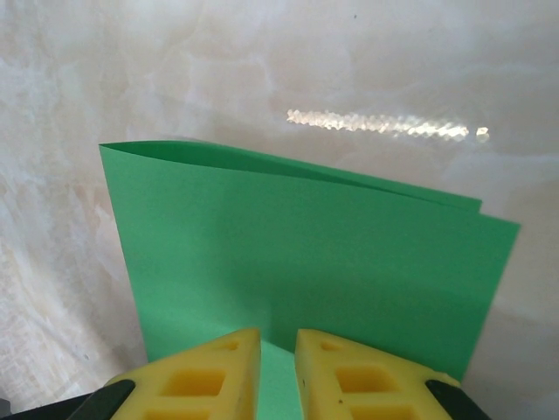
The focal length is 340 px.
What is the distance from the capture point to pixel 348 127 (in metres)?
0.069

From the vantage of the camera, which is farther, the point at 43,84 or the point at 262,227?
the point at 43,84

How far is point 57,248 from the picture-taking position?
171 mm

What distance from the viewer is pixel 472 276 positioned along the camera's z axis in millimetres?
63

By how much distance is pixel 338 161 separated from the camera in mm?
72

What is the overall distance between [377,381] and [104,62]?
0.395 ft

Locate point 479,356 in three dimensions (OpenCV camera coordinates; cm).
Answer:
(3.9, 2.8, 6.6)

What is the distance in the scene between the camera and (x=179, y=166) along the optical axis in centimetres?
9.3

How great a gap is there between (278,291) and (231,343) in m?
0.017

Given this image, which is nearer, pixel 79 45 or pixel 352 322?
pixel 352 322

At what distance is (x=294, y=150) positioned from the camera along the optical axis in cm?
7.8

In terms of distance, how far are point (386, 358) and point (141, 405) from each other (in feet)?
0.156

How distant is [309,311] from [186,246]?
42 mm

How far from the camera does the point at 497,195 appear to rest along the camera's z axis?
0.057 metres

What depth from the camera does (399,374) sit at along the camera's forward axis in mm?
65

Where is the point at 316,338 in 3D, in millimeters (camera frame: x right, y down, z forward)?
(9, 30, 82)

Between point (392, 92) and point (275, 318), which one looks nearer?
point (392, 92)
